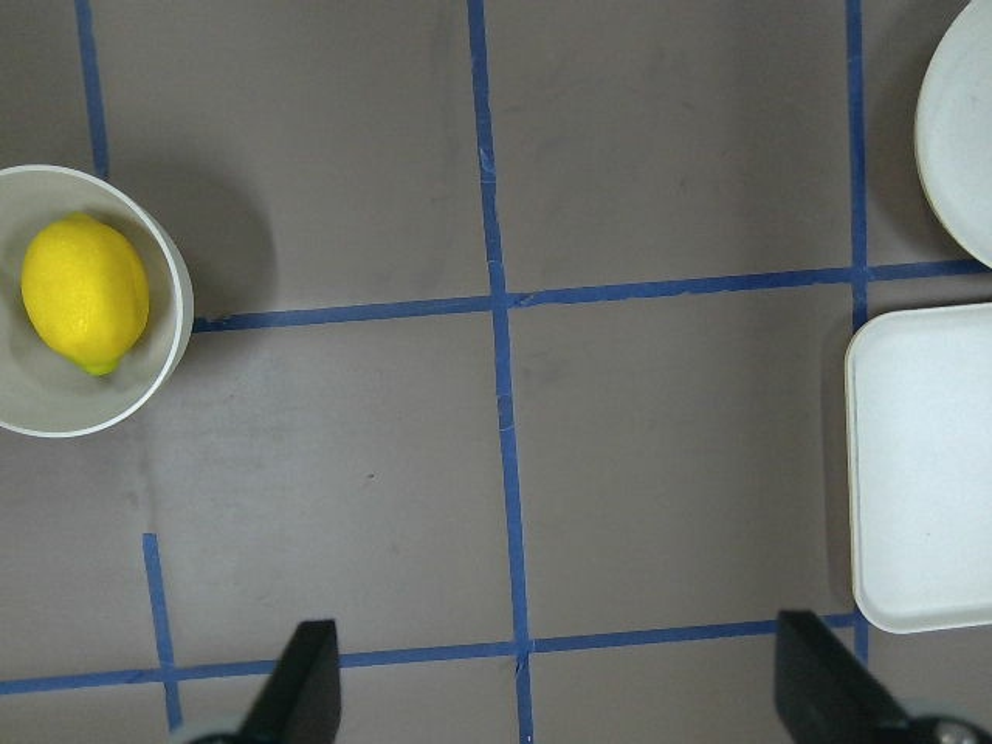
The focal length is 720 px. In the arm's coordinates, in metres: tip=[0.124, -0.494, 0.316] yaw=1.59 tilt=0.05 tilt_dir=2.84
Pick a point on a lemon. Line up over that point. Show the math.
Lemon: at (84, 282)
Where the gripper would land: (511, 429)
Offset right in the image: about -0.246 m
Offset up in the image: about 0.099 m
Image right, in the arm's axes = (cos(yaw), sin(yaw)) = (cos(1.59), sin(1.59)) = (-0.019, 1.000)
Image up, in the arm's axes = (-sin(yaw), cos(yaw)) = (-1.000, -0.019)
Move = offset right * image right + offset up * image up = -0.246 * (-0.019, 1.000) + 0.099 * (-1.000, -0.019) = (-0.094, -0.248) m
Goal = tip + move = (0.124, -0.494) + (-0.094, -0.248) = (0.030, -0.742) m
Distance to move = sqrt((-0.094)^2 + (-0.248)^2) = 0.265 m
Lined up before the move (within 0.02 m)? 0.265 >= 0.02, so no
